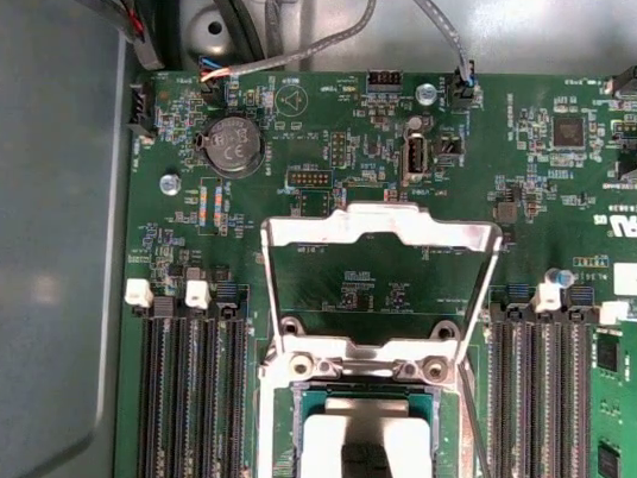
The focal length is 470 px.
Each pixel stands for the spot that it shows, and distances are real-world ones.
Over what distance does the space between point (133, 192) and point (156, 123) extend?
0.028 metres

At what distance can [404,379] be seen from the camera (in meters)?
0.160

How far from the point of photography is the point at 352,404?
0.158m

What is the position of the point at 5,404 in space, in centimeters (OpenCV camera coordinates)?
(-7.9, 4.2, 11.7)

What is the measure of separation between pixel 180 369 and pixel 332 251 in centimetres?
6.9

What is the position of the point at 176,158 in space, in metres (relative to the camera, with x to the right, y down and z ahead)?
(-0.053, -0.030, 0.179)

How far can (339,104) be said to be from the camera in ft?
0.583

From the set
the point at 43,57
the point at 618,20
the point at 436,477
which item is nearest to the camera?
the point at 43,57

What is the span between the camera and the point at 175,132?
18.0 cm

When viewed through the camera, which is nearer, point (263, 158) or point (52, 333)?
point (52, 333)

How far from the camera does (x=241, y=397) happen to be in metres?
0.165

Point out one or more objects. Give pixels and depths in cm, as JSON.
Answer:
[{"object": "cpu cover", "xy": [380, 219], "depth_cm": 11.4}, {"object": "case wall", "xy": [30, 269], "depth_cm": 12.8}]

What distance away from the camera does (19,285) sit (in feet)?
0.405

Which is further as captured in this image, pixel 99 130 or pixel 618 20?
pixel 618 20

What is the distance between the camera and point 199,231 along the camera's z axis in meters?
0.175

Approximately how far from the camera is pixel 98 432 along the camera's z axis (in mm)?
160

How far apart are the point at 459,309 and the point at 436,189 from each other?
4.4cm
